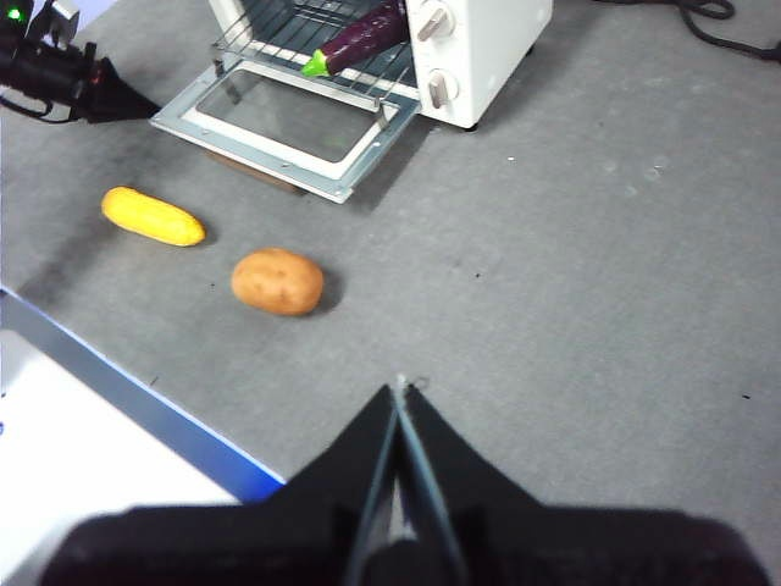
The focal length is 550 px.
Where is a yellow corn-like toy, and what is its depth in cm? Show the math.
Location: (153, 216)
Endpoints: (146, 237), (160, 201)
Apparent span = sqrt((160 - 146)^2 + (237 - 201)^2) = 39 px
True span: about 4.3 cm
Distance = focal length * true span / apparent span = 550 * 4.3 / 39 = 60.6 cm
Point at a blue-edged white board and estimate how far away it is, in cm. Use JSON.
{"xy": [73, 416], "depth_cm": 52.7}
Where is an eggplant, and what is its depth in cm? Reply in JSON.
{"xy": [360, 34], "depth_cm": 58.2}
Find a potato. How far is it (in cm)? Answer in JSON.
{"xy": [277, 281], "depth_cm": 50.9}
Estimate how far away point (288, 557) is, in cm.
5.3
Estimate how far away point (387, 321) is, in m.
0.533
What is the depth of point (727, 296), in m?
0.496
